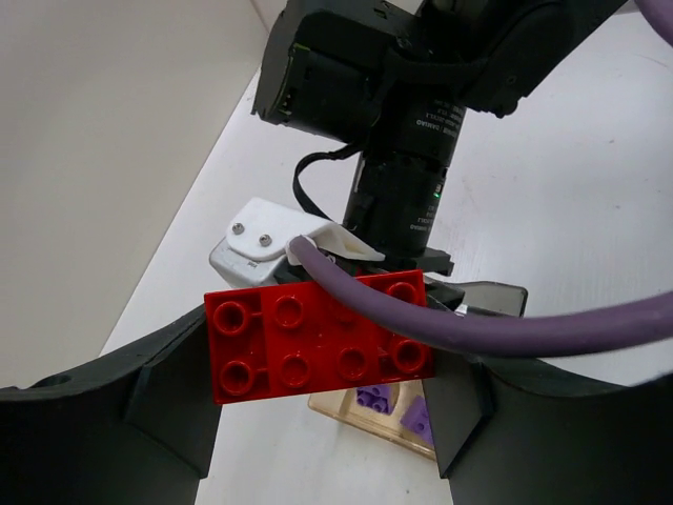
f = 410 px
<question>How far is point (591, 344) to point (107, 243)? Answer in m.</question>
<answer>0.641 m</answer>
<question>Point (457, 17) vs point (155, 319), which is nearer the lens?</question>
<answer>Point (457, 17)</answer>
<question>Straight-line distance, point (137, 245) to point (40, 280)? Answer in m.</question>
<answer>0.141 m</answer>
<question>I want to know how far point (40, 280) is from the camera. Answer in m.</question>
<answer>0.512 m</answer>
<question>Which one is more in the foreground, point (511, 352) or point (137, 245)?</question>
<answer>Point (511, 352)</answer>
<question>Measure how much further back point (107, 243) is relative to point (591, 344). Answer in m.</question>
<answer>0.520 m</answer>
